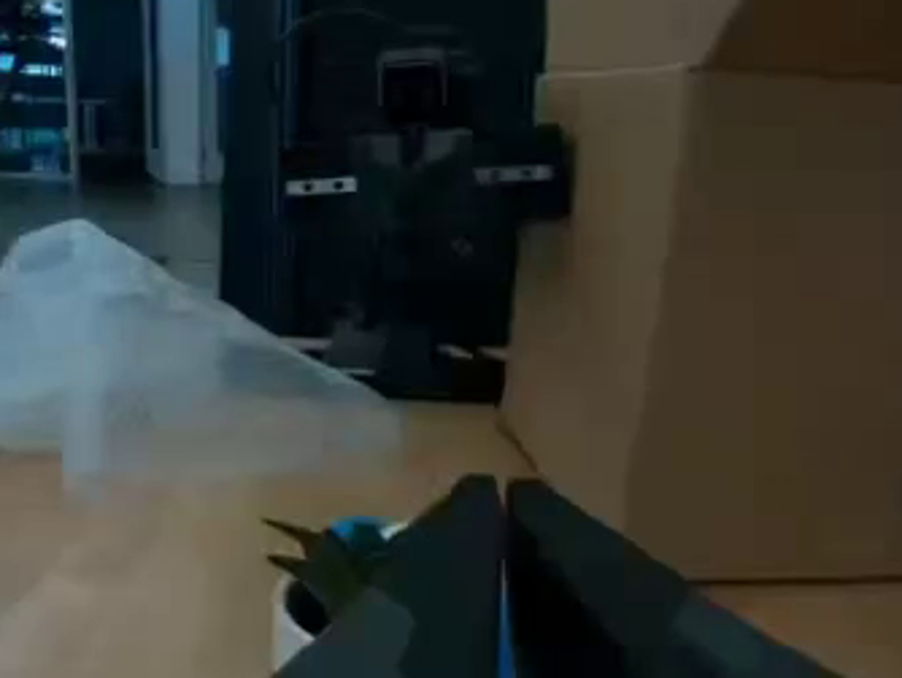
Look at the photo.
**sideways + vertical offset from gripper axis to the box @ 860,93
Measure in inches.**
7.9 inches to the right, 1.4 inches up

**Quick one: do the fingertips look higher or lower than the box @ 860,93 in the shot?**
lower

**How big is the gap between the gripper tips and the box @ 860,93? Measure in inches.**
15.6 inches

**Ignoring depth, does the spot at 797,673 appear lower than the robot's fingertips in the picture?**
yes

